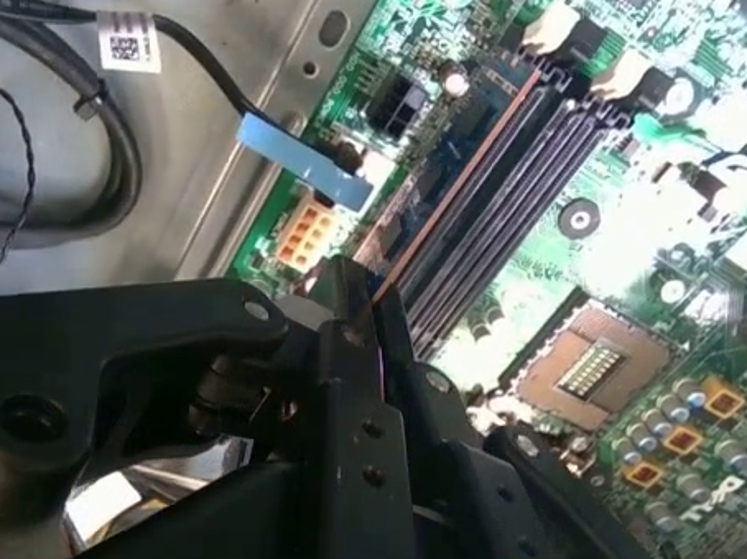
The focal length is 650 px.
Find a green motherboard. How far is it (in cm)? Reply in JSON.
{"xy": [668, 324], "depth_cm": 20.3}
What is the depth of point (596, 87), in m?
0.152
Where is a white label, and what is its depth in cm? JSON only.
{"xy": [127, 33], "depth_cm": 14.9}
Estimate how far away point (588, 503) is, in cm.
10.5
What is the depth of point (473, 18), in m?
0.157
